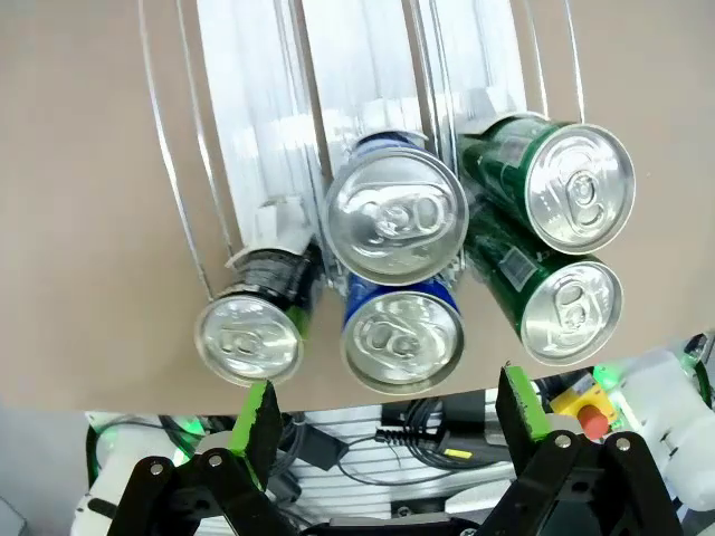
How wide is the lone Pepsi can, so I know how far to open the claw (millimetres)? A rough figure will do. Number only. 50
